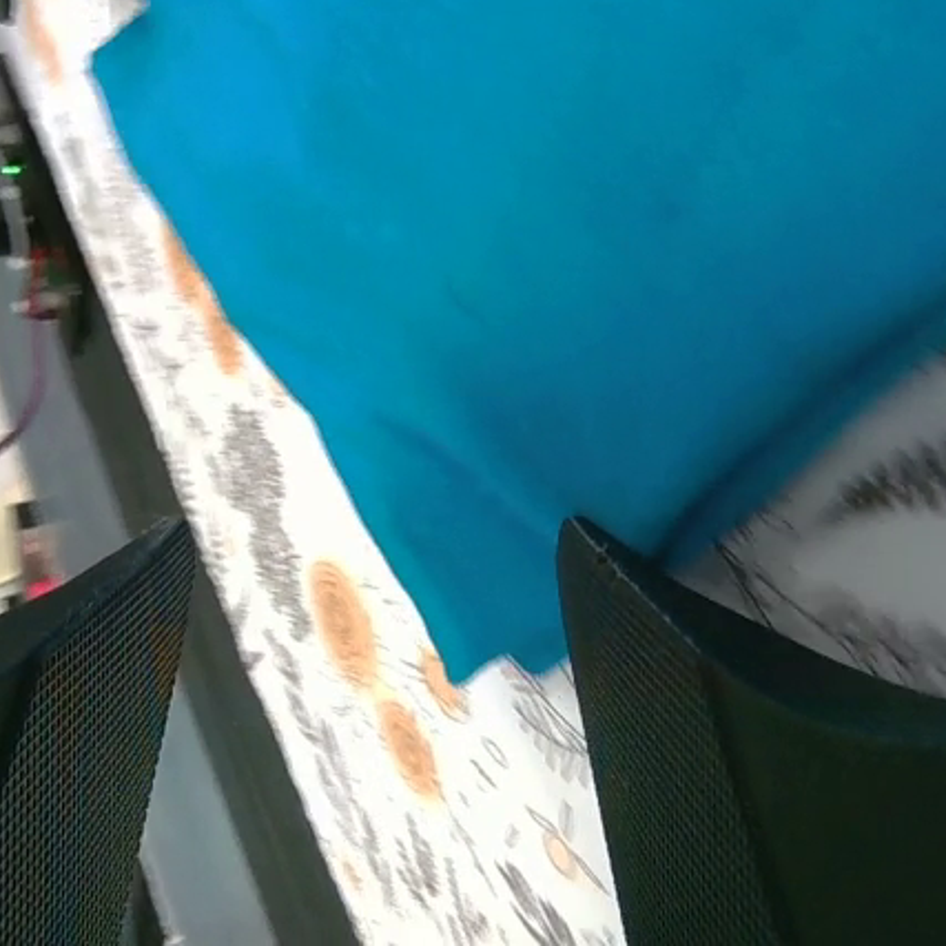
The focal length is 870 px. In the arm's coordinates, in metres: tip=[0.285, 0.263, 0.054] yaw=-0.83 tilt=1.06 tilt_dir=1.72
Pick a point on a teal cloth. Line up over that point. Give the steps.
Teal cloth: at (585, 187)
Going straight down, the gripper lands at: (493, 498)
Offset right in the image: about 0.022 m
Offset up in the image: about 0.058 m
Image right, in the arm's axes = (cos(yaw), sin(yaw)) = (cos(-0.83), sin(-0.83)) = (0.675, -0.738)
Image up, in the arm's axes = (-sin(yaw), cos(yaw)) = (0.738, 0.675)
Move = offset right * image right + offset up * image up = 0.022 * (0.675, -0.738) + 0.058 * (0.738, 0.675) = (0.058, 0.023) m
New position = tip + move = (0.285, 0.263) + (0.058, 0.023) = (0.343, 0.286) m
Length of the move = sqrt(0.058^2 + 0.023^2) = 0.062 m
Already lined up (within 0.02 m)? 0.062 >= 0.02, so no
